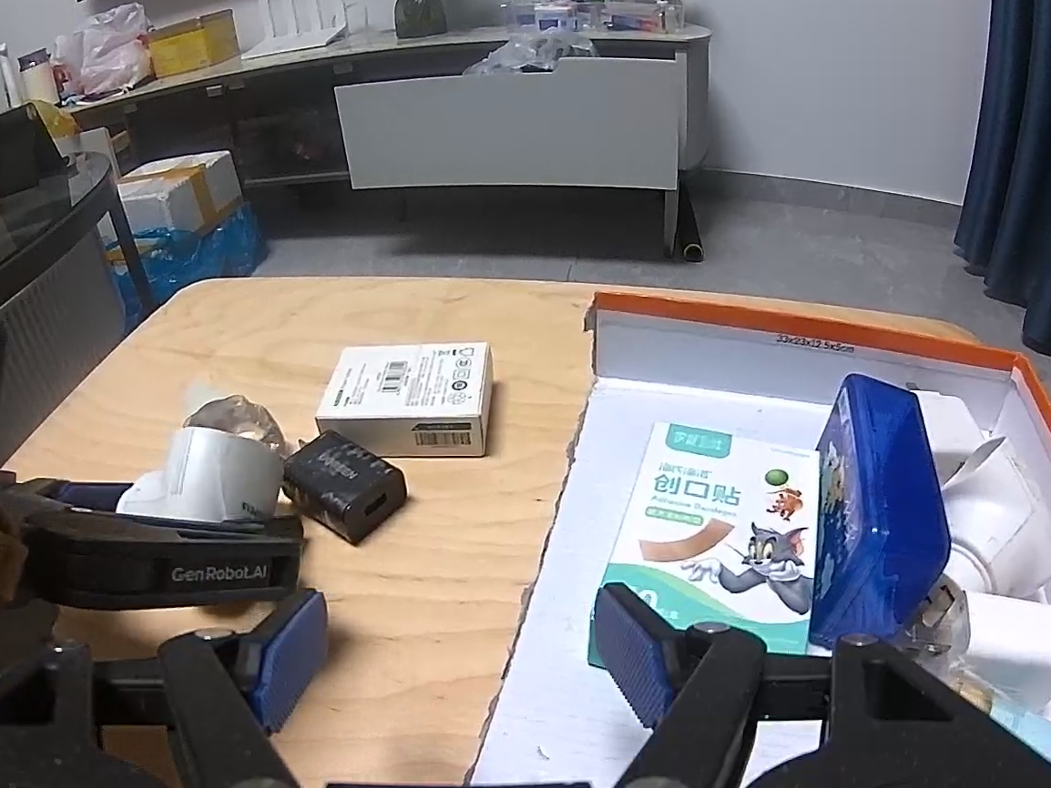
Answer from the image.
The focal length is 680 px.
- What sign is the orange-rimmed box seen at column 760, row 371's horizontal offset from centre if rightward counts as positive, negative or positive?
- positive
- Suppose I mirror this picture across its horizontal axis. Would the orange-rimmed box seen at column 760, row 371 then appear on the right or left?
- right
